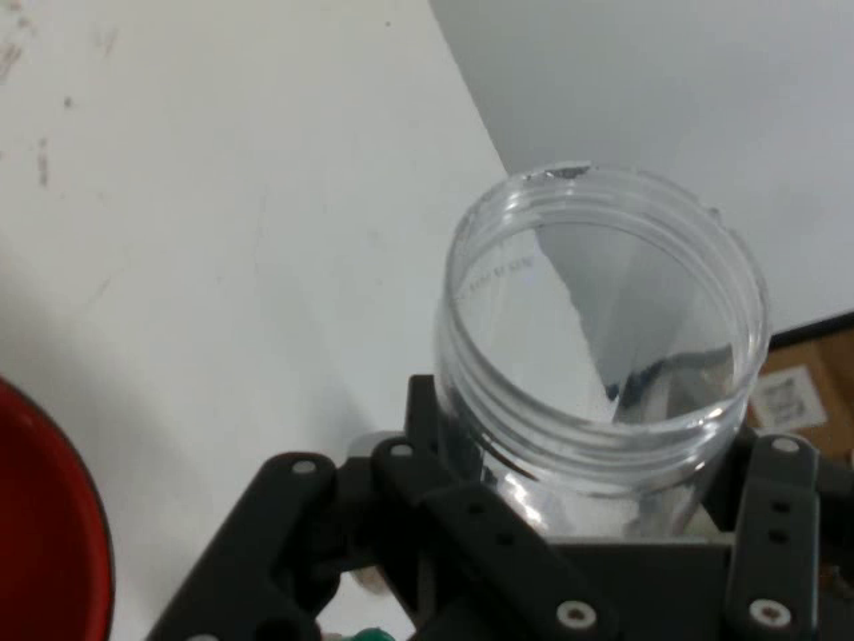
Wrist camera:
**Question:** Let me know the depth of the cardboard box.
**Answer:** 127.8 centimeters

